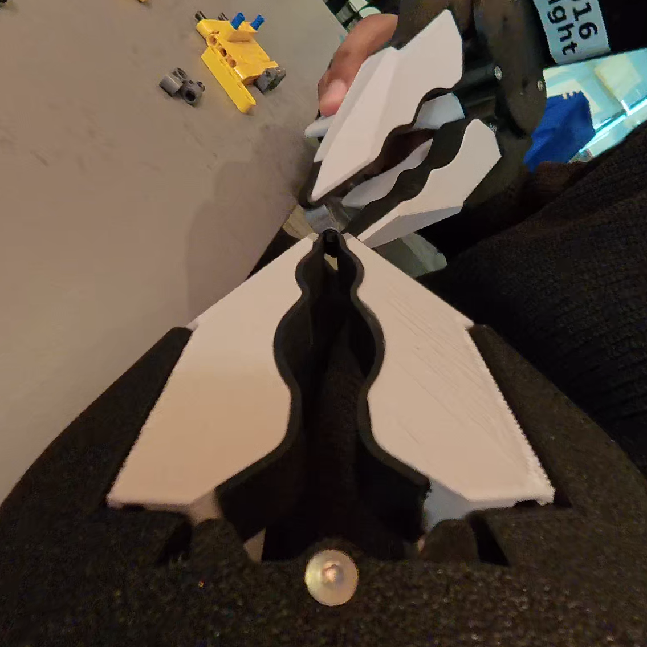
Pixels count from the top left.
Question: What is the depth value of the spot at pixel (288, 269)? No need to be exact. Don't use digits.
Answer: four inches

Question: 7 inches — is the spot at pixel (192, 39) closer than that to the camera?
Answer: no

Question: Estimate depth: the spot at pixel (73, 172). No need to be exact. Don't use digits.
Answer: five inches

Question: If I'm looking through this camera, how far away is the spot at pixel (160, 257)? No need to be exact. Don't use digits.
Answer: six inches

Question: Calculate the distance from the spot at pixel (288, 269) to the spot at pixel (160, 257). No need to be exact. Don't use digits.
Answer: two inches

